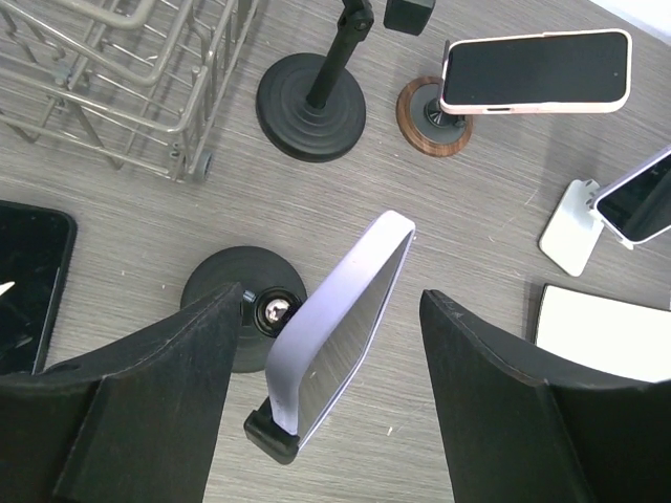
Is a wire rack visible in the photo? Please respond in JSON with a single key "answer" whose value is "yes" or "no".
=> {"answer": "yes"}
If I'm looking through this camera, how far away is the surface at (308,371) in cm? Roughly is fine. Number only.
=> 12
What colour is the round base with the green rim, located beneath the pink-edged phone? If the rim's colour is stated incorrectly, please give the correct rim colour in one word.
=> Brown
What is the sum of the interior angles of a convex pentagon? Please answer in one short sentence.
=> The interior angles of a convex pentagon sum to 540 degrees.
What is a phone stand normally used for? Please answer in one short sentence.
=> It is used to hold a phone upright or at a convenient viewing angle.
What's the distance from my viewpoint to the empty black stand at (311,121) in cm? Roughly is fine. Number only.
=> 40
